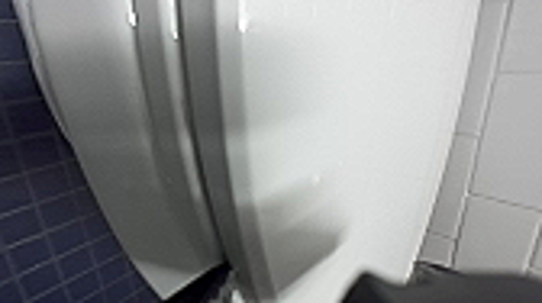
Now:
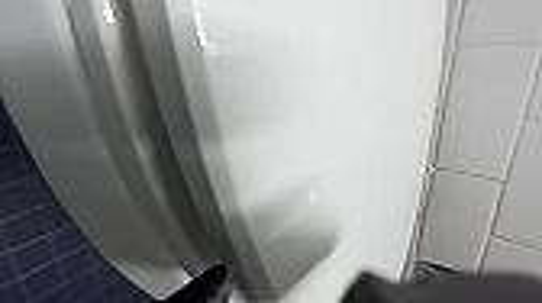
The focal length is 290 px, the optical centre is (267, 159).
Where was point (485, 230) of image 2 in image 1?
[525, 261]
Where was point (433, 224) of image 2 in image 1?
[468, 250]
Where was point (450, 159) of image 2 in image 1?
[487, 186]
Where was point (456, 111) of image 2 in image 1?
[495, 138]
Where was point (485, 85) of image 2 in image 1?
[528, 113]
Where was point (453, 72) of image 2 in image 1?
[492, 99]
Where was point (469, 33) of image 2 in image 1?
[511, 60]
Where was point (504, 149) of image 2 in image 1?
out of view
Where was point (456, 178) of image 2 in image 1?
[493, 206]
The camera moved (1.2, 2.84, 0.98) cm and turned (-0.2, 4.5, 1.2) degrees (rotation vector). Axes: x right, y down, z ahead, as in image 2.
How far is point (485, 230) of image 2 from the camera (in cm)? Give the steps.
In image 1: (525, 261)
Lens distortion: small
With the camera's turn undone = (525, 261) rotated by (0.2, -4.5, -1.2) degrees = (488, 249)
Parallax in y = 249 - 230 = 19 px
Pixels from centre = 249 - 159 = 90 px
Depth = (focal length × move down - pixels from centre × move ahead) / parallax = (290 × 2.84 - 90 × 0.98) / 19 = (823.6 - 88.2) / 19 = 735.4 / 19 = 38.7 cm
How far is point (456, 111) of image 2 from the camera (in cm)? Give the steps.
In image 1: (495, 138)
Lens distortion: small
With the camera's turn undone = (495, 138) rotated by (0.2, -4.5, -1.2) degrees = (460, 134)
Parallax in y = 134 - 111 = 23 px
Pixels from centre = 134 - 159 = -25 px
Depth = (focal length × move down - pixels from centre × move ahead) / parallax = (290 × 2.84 - (-25) × 0.98) / 23 = (823.6 - (-24.5)) / 23 = 848.1 / 23 = 36.9 cm
